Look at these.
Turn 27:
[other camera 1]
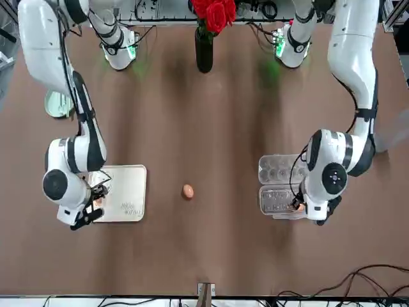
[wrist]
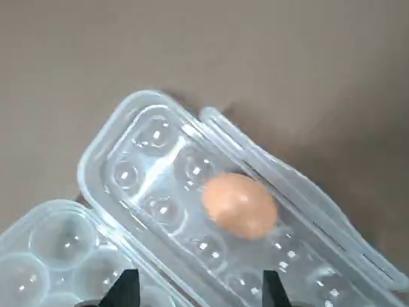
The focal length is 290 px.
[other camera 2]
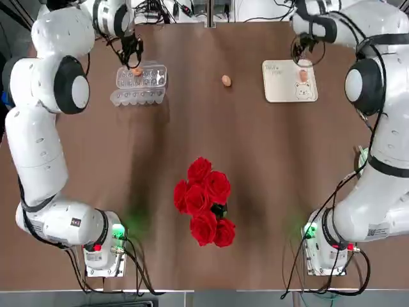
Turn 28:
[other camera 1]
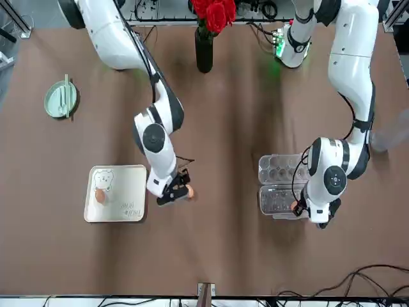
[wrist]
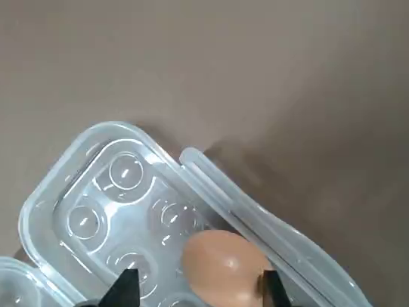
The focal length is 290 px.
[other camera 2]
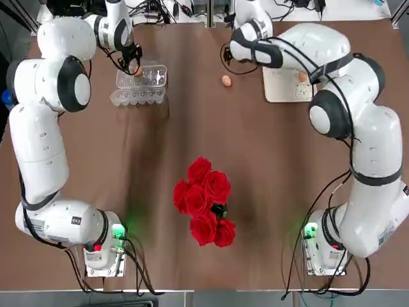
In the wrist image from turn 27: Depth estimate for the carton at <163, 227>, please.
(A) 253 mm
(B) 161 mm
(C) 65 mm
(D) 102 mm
A

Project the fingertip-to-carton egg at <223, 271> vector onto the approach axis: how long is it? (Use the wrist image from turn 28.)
6 mm

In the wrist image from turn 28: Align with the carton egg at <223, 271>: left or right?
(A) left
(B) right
B

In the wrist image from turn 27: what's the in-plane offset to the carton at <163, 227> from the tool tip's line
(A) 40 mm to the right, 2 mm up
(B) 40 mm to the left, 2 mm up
B

